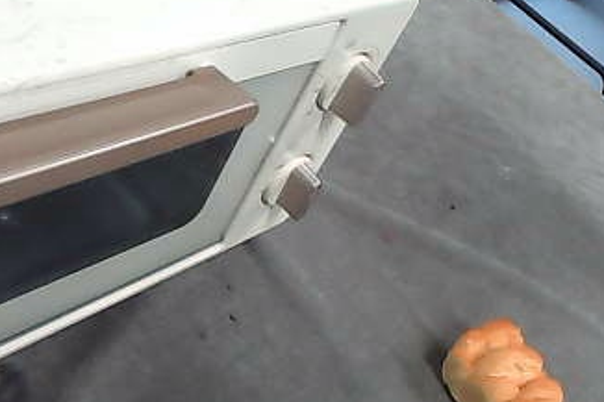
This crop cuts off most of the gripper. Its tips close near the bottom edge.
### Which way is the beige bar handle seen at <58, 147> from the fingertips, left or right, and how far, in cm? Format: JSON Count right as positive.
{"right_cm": -8.5}

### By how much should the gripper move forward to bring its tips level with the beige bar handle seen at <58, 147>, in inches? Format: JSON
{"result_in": 5.5}

